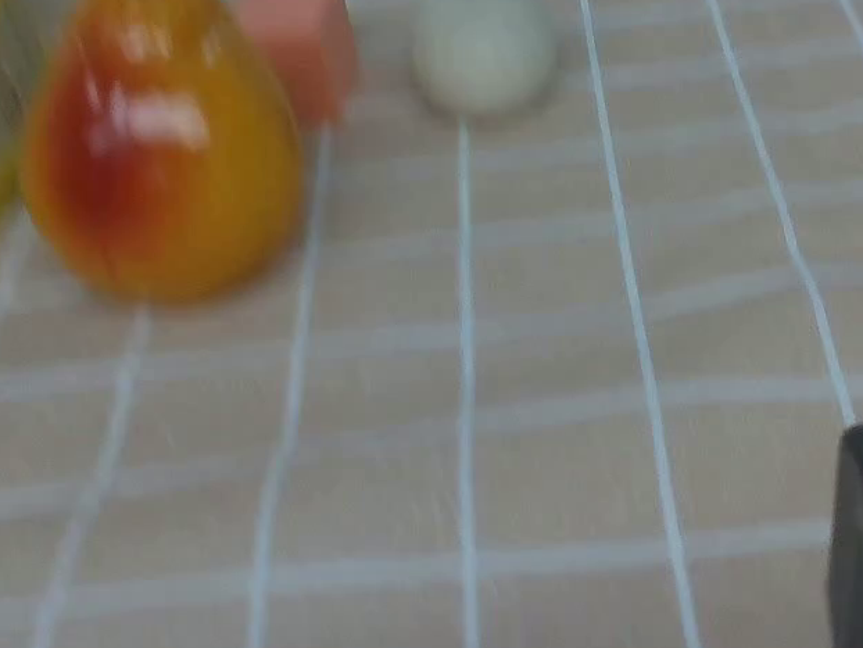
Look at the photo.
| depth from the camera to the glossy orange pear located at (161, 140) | 34.2 cm |
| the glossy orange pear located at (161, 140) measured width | 8.4 cm |
